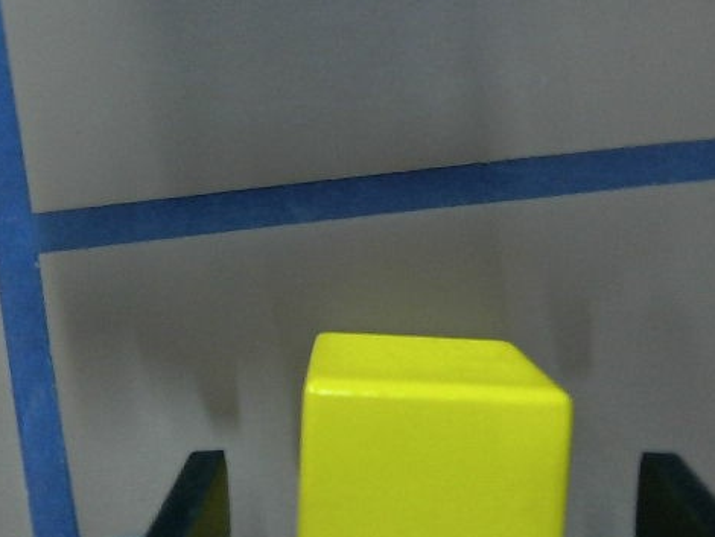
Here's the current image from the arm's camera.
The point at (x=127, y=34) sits 175 mm from the camera.
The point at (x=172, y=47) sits 176 mm from the camera.
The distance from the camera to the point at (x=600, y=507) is 195 mm.
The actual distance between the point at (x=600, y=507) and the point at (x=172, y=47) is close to 165 mm.
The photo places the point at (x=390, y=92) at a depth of 177 mm.
